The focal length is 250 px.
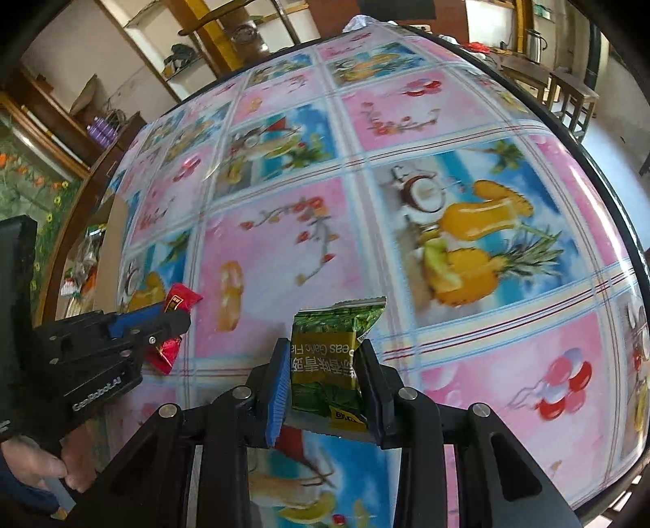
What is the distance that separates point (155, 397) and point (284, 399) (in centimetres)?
15.5

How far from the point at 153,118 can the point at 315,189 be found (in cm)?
184.3

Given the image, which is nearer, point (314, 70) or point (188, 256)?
point (188, 256)

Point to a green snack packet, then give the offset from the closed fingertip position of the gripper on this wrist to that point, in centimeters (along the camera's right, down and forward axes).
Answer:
(329,358), offset (0.3, -0.4, -2.8)

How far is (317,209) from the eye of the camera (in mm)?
176

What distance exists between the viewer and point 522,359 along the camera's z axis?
3.87 inches

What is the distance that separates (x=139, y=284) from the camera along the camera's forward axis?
8.54 inches

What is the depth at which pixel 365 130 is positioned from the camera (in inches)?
7.67

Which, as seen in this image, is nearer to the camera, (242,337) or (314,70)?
(242,337)

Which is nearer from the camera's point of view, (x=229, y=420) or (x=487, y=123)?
(x=229, y=420)

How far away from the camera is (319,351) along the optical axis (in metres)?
0.10

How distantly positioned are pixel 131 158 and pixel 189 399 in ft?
1.91

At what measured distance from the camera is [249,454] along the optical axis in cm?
12.5

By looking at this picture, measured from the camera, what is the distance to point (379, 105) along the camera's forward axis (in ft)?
0.67

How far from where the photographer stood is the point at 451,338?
118 mm

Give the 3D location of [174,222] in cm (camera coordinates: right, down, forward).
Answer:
(-15.8, -6.2, 23.1)

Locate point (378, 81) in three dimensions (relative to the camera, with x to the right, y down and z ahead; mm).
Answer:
(70, -240, 224)

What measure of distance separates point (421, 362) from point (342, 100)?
27.1 cm
